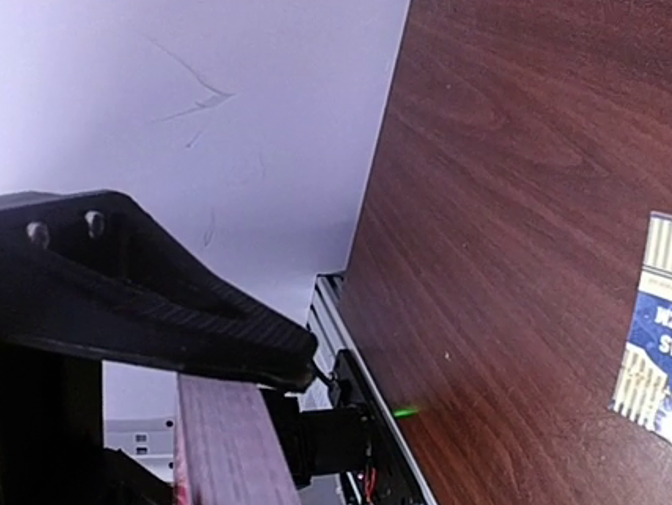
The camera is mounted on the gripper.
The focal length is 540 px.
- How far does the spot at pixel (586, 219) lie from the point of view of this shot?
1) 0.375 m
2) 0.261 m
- 2
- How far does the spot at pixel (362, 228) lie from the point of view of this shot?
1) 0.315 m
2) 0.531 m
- 2
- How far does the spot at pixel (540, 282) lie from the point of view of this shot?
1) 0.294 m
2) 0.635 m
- 1
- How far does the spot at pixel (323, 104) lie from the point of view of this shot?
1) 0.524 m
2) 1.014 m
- 1
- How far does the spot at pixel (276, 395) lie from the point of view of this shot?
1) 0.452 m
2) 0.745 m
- 1
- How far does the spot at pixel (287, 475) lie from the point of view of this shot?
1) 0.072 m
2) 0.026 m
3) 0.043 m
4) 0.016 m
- 1
